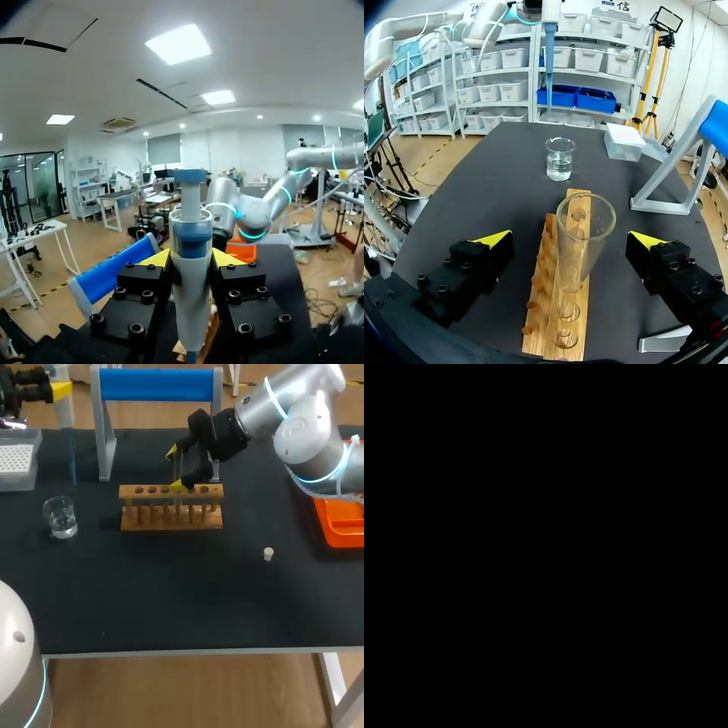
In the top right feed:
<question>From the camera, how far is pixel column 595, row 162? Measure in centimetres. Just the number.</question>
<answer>42.8</answer>
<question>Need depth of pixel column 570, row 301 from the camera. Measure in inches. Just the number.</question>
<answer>4.7</answer>
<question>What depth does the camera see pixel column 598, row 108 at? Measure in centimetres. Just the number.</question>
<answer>145.2</answer>
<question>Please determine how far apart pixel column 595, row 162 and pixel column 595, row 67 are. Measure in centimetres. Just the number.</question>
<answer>132.8</answer>
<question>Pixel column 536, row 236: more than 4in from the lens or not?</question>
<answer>yes</answer>
